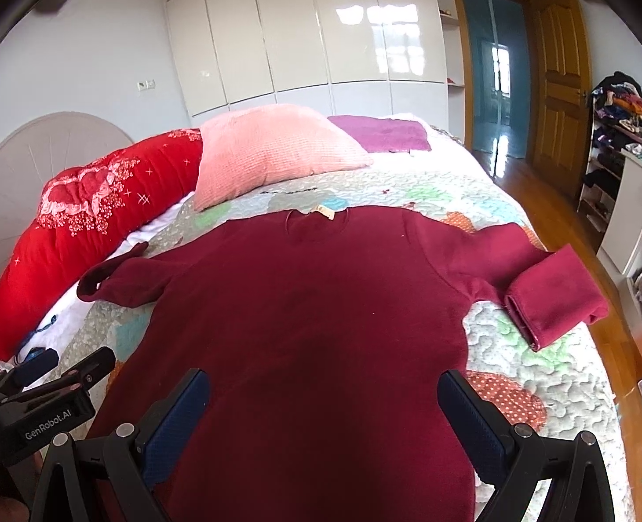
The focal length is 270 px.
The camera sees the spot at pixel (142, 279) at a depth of 35.6 cm.
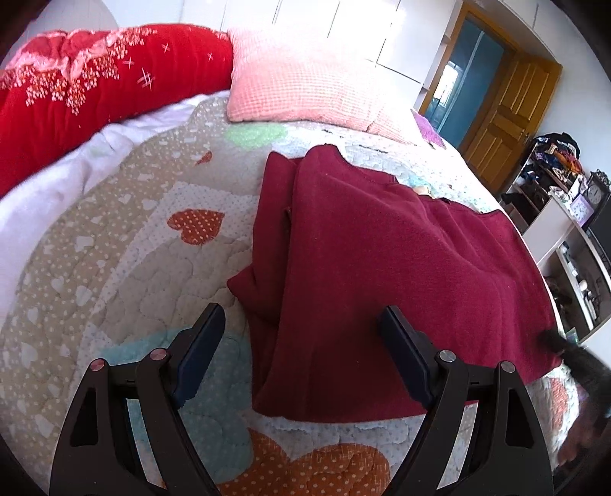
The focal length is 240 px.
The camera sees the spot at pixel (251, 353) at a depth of 11.7 cm.
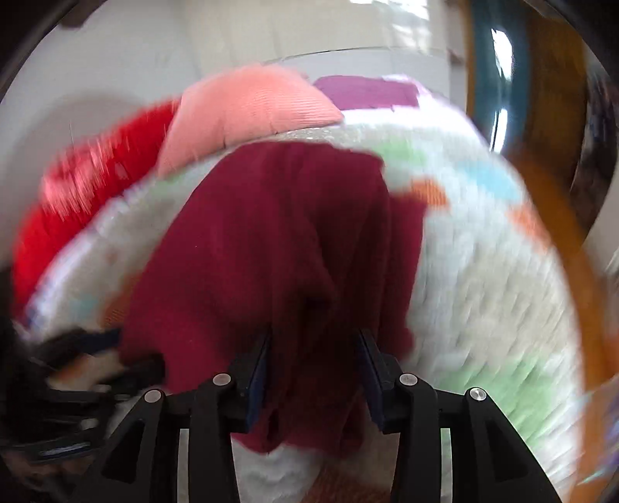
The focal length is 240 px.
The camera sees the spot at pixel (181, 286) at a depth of 13.7 cm.
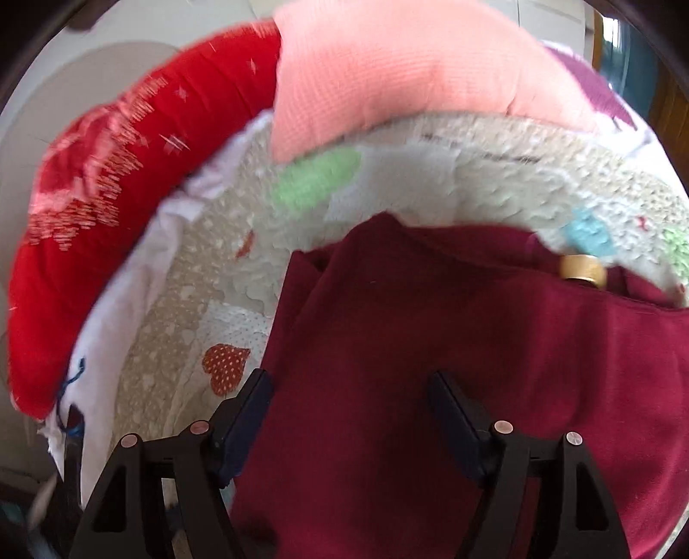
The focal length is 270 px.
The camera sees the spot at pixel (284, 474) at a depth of 11.5 cm.
